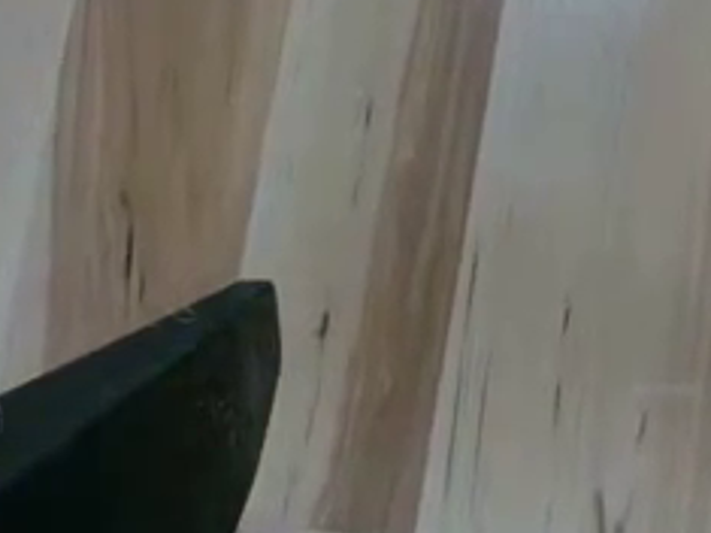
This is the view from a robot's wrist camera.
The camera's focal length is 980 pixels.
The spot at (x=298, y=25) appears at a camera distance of 20.9 centimetres.
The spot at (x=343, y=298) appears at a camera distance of 20.7 centimetres.
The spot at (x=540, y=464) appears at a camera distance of 20.2 centimetres.
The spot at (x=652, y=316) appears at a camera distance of 19.8 centimetres.
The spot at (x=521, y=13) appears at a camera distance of 20.2 centimetres.
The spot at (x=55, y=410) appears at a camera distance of 8.2 centimetres.
